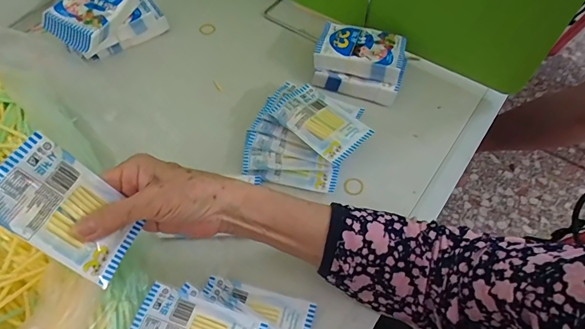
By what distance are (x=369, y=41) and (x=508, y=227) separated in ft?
2.302

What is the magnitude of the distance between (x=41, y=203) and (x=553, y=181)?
113.5cm

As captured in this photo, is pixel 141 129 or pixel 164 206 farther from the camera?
pixel 141 129

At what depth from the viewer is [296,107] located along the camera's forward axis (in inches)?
17.77

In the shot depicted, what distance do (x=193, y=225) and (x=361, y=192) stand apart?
19.9 cm

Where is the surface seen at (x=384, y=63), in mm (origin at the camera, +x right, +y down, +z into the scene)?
(109, -120, 472)

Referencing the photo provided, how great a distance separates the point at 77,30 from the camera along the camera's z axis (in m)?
0.481

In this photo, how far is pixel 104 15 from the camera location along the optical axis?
490 millimetres

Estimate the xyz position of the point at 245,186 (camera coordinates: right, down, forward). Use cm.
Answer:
(-3.9, 1.8, 33.1)

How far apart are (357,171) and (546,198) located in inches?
31.35

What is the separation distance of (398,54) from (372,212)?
239 mm

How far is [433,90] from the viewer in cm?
51.9

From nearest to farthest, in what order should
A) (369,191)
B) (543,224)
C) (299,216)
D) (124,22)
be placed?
(299,216) < (369,191) < (124,22) < (543,224)

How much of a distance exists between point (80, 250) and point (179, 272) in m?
0.115

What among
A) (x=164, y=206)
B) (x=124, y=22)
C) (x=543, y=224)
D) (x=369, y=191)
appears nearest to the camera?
(x=164, y=206)

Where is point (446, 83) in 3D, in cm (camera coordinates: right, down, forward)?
(20.3, -10.7, 52.5)

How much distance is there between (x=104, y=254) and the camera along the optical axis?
298 millimetres

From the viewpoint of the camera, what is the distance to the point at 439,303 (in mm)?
330

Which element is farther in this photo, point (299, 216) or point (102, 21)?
point (102, 21)

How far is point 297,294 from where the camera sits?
1.266 feet

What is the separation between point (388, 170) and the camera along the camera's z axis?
17.99 inches

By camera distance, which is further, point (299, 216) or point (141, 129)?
point (141, 129)

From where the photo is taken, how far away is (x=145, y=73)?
1.693 feet
